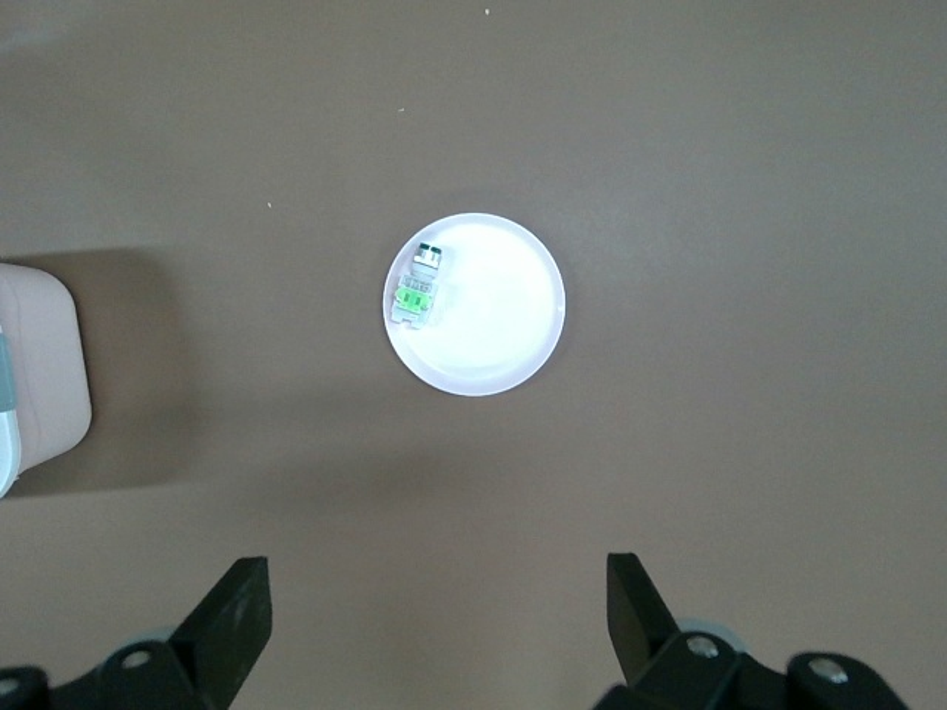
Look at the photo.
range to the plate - 592 millimetres.
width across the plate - 185 millimetres.
